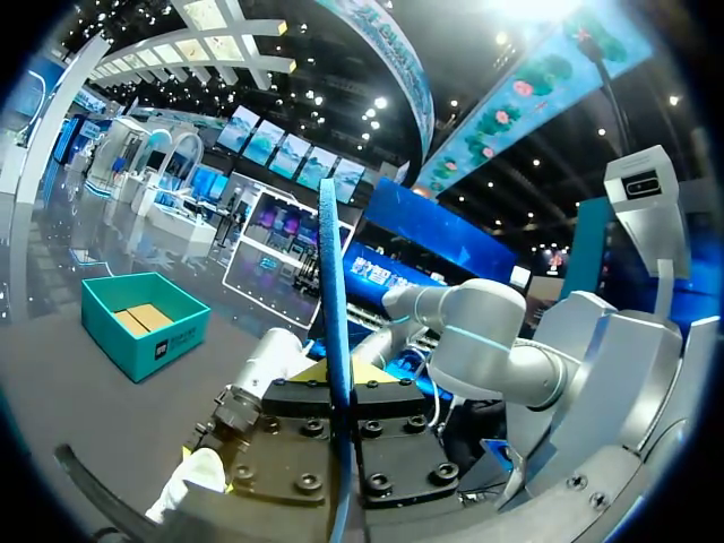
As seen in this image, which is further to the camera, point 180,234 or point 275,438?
point 180,234

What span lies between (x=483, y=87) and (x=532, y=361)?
4962 millimetres

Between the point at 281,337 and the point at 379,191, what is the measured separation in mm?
2067

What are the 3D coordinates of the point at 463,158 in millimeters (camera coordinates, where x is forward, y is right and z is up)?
(4727, 2546, 2599)

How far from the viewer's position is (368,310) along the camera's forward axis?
2.50 meters

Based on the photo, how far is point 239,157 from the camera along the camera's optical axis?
603.3 cm

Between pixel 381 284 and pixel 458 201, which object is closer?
pixel 381 284

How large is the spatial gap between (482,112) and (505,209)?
11.341 feet

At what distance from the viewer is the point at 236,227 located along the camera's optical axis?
586.4 cm

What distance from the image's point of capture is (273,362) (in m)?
0.45

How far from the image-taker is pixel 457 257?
228.1cm

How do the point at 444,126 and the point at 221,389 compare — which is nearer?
the point at 221,389

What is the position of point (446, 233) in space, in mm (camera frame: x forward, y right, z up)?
(2275, 933, 374)

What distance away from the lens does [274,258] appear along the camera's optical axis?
5696 millimetres

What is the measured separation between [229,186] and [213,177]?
57.5 centimetres

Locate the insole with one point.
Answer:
(329, 283)

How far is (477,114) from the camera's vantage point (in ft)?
11.29

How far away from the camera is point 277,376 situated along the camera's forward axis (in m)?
0.43
